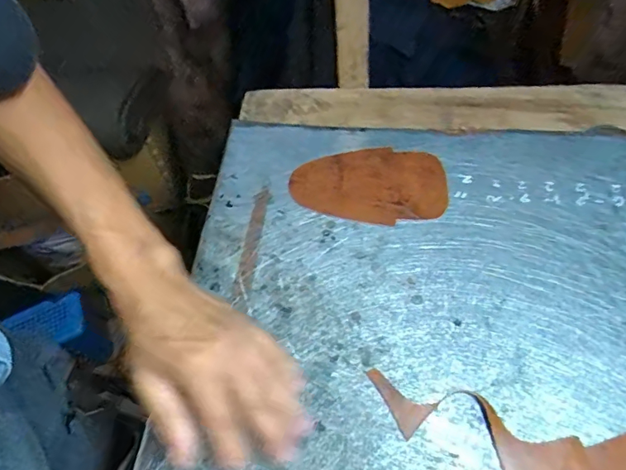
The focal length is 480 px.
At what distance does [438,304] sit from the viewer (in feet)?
1.425

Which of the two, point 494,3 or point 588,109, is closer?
point 588,109

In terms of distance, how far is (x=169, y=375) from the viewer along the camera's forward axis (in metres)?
0.320

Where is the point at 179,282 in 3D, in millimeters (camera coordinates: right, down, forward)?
(-99, 35, 358)

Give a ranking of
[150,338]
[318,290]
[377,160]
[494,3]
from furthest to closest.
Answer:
[494,3] → [377,160] → [318,290] → [150,338]

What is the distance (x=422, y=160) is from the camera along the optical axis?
1.726 ft

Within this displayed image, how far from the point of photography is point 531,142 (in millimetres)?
536

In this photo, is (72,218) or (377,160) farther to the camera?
(377,160)

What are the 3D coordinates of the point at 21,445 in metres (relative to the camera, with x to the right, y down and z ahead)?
(-0.189, 0.136, 0.313)

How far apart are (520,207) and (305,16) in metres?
0.339

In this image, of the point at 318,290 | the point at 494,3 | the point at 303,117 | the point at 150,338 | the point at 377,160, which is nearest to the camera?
the point at 150,338

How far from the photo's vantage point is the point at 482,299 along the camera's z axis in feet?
1.430

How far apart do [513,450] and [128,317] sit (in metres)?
0.294

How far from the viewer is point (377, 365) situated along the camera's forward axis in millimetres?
404

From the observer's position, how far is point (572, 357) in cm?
39.6

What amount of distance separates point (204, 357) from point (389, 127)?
1.209ft

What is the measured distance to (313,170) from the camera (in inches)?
21.23

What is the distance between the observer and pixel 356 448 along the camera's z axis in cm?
36.5

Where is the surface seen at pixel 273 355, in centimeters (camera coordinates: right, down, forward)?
(-2.9, 8.9, 35.8)

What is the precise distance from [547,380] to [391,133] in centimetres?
31.1

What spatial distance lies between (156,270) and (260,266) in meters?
0.132

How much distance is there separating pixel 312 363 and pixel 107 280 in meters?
0.177

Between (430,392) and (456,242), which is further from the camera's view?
(456,242)
